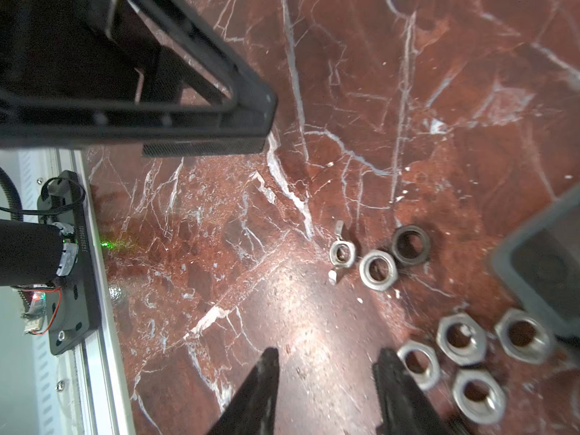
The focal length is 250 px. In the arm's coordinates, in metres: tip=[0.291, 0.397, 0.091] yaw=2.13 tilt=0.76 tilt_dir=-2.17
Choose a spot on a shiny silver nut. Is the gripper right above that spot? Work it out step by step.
Shiny silver nut: pixel (468, 351)
Going straight down, the gripper lands at: (364, 322)
Gap right in the image: about 0.059 m
Gap up in the image: about -0.009 m
Image right, in the arm's axes = (cos(yaw), sin(yaw)) = (cos(2.13), sin(2.13)) = (-0.531, 0.848)
Image up, in the arm's axes = (-sin(yaw), cos(yaw)) = (-0.848, -0.531)
Move = gap right * image right + gap up * image up = 0.059 * (-0.531, 0.848) + (-0.009) * (-0.848, -0.531) = (-0.024, 0.055) m
Goal = tip + move = (0.291, 0.397) + (-0.024, 0.055) = (0.267, 0.452) m
Distance to move = sqrt((-0.024)^2 + 0.055^2) = 0.060 m
Lined up (within 0.02 m)? 0.060 >= 0.02, so no
